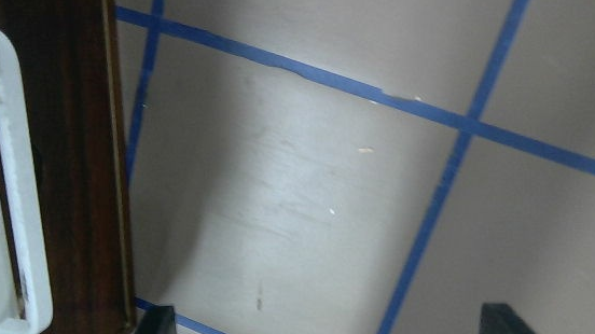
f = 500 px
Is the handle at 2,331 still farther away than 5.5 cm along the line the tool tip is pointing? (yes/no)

Yes.

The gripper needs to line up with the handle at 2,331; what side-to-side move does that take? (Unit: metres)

0.169 m left.

